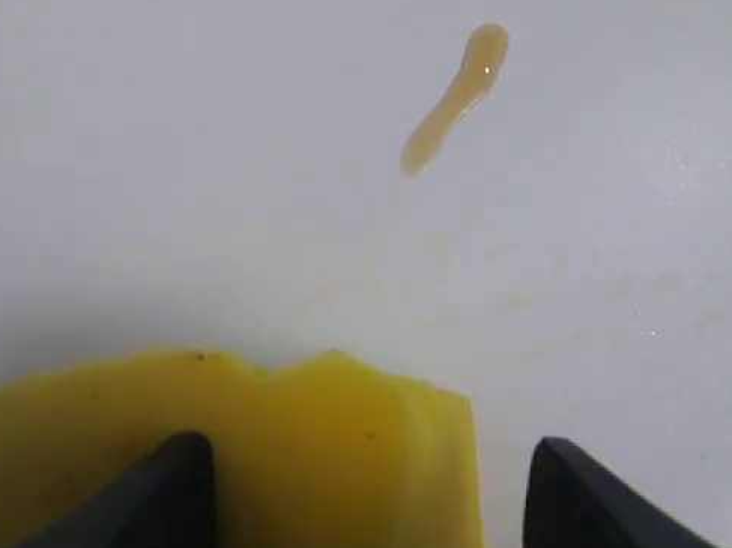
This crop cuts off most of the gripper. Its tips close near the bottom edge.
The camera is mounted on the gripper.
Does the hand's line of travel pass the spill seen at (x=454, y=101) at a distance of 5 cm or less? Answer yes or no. No.
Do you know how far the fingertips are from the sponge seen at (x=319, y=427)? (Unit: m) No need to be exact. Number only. 0.02
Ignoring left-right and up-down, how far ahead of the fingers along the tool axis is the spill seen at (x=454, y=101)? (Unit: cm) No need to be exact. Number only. 10
